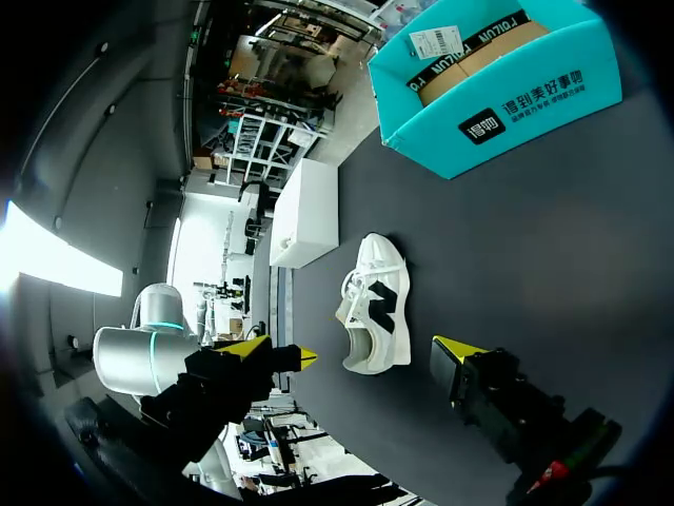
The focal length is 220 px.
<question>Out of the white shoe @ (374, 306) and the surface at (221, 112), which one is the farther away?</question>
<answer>surface at (221, 112)</answer>
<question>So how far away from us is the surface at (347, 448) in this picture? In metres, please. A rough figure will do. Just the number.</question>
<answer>0.53</answer>
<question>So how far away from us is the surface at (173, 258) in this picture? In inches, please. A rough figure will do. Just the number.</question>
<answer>144</answer>
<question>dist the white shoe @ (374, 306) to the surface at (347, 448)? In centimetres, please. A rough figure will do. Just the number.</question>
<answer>55</answer>
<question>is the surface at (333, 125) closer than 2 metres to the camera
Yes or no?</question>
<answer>No.</answer>
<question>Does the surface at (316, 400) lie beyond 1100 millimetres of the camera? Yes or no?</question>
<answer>No.</answer>
